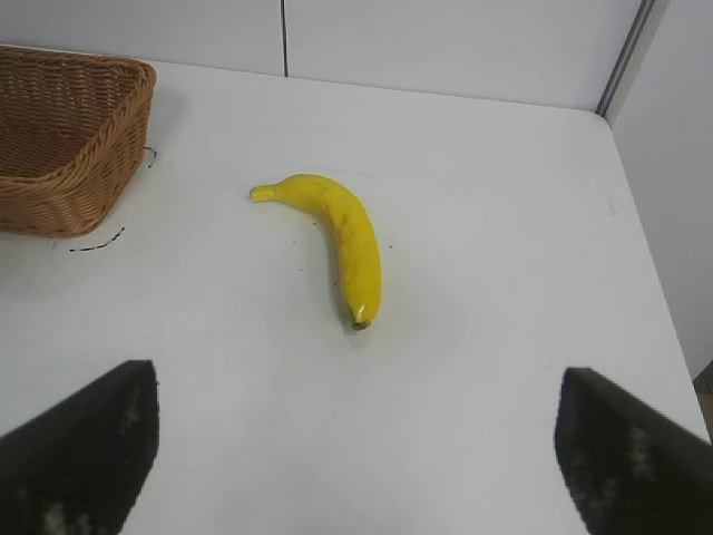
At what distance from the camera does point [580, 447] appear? Maybe 111 mm.
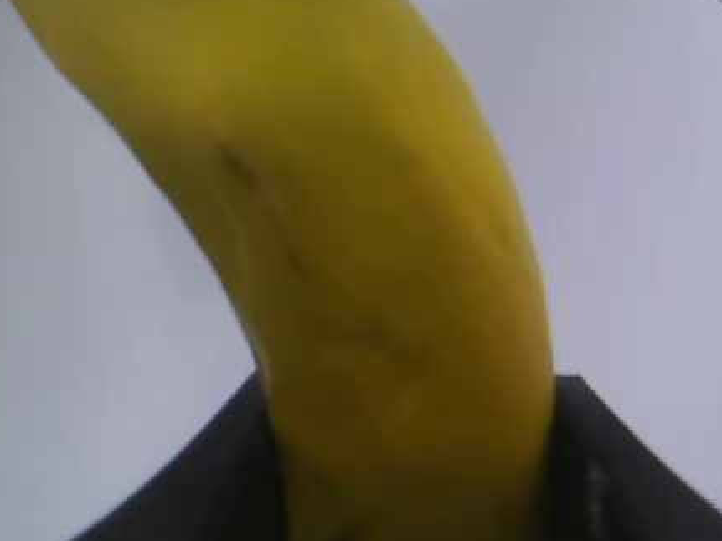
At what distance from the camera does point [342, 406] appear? Maybe 93 mm.
